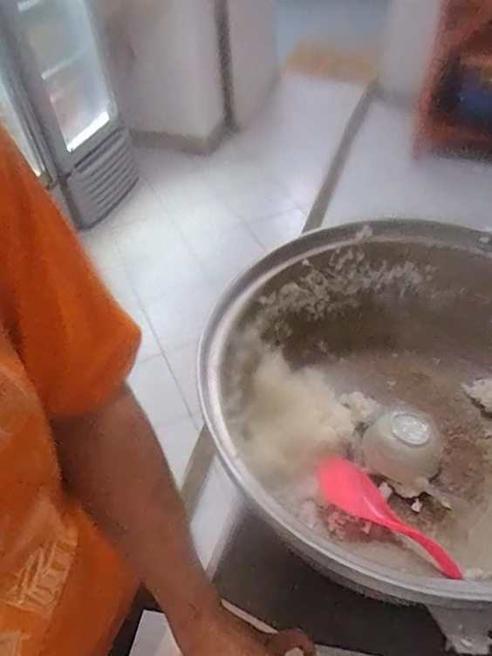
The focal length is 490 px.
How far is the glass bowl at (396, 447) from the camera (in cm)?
61.3
